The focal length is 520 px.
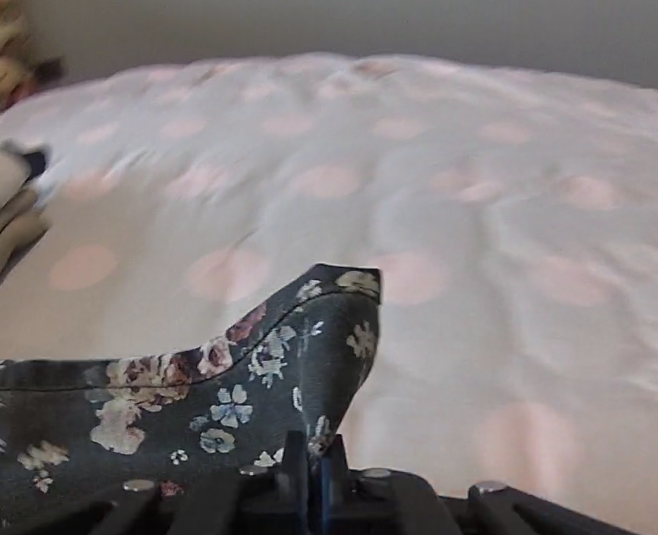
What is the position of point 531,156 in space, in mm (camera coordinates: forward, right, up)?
(630, 256, 145)

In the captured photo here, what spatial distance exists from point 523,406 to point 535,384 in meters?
0.02

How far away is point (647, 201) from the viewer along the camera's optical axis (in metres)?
0.54

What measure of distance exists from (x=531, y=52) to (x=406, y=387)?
62.23 inches

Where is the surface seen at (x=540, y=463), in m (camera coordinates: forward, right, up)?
(0.295, 0.133, -0.119)

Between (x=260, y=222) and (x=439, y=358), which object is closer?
(x=439, y=358)

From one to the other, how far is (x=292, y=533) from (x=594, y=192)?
0.58 metres

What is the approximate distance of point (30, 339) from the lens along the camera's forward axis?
1.307ft

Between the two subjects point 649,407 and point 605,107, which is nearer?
point 649,407

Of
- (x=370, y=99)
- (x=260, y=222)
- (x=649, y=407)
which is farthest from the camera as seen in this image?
(x=370, y=99)

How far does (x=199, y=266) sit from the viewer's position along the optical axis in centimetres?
46.8

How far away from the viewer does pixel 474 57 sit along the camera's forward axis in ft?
5.30

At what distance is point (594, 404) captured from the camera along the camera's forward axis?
0.33 metres

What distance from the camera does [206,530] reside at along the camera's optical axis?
7.0 centimetres

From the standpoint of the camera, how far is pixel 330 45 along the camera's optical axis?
165.7 cm

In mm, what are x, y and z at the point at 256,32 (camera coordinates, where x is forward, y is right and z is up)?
(1655, -238, 800)

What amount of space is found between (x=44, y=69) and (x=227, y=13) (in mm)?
792

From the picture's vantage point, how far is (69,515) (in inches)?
2.82

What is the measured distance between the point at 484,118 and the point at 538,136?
0.289ft

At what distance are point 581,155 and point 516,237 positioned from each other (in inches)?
9.68

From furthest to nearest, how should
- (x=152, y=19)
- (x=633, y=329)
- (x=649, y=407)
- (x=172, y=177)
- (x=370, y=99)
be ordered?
(x=152, y=19)
(x=370, y=99)
(x=172, y=177)
(x=633, y=329)
(x=649, y=407)

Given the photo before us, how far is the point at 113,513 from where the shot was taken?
0.243 ft

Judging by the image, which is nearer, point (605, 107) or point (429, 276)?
point (429, 276)
